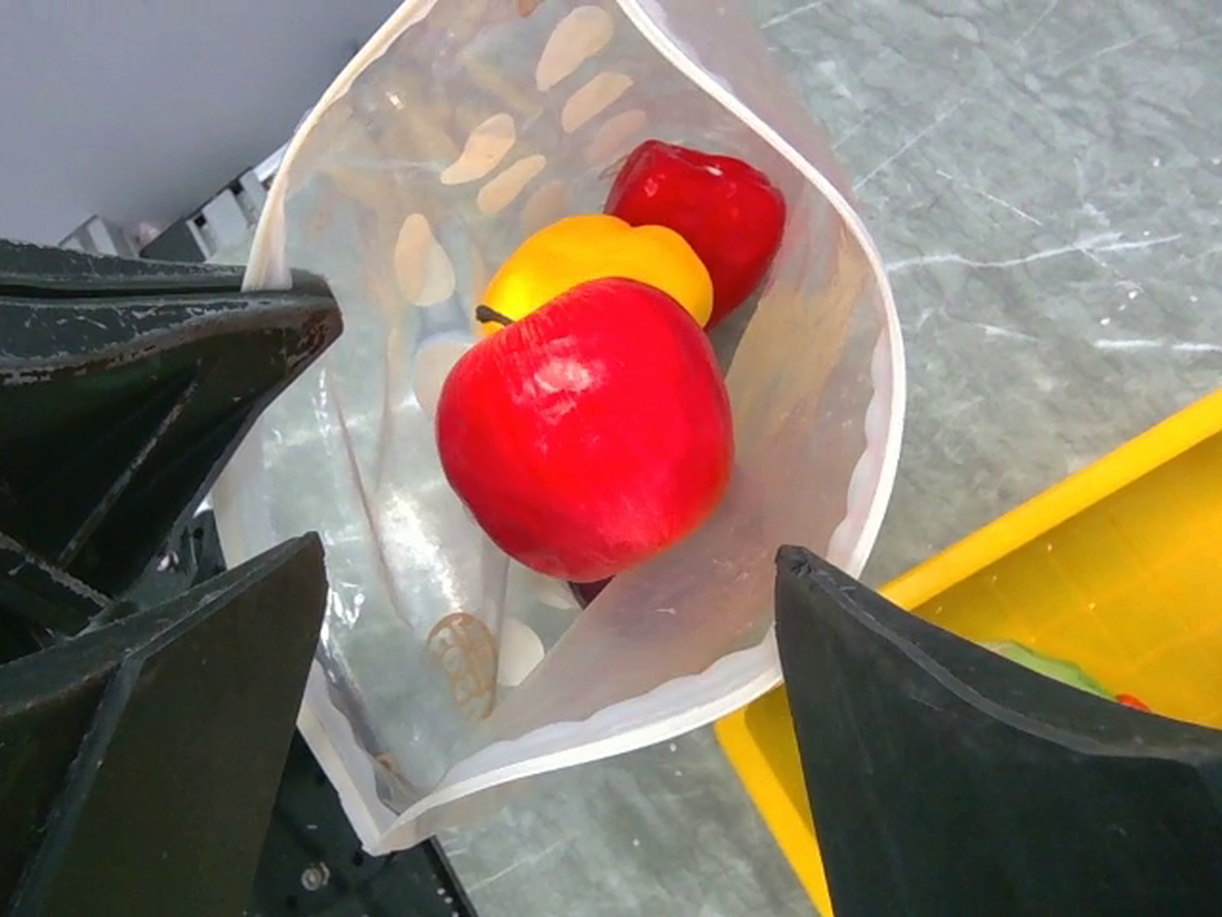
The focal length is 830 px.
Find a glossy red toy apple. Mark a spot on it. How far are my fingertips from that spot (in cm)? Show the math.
Where the fingertips would meet: at (544, 559), depth ≈ 14.9 cm
Glossy red toy apple: at (688, 190), depth ≈ 31.4 cm
Forward = object depth − fingertip depth = 31.4 − 14.9 = 16.5 cm
Right of the fingertips ≈ 4.8 cm
Down from the fingertips ≈ -11.9 cm
Straight-line distance = √(forward² + right² + down²) = √(16.5² + 4.8² + (-11.9)²) = 20.9 cm
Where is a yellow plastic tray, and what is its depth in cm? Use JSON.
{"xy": [1177, 572], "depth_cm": 32.7}
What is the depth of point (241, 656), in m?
0.112
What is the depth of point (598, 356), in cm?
19.5
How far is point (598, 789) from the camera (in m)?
0.370
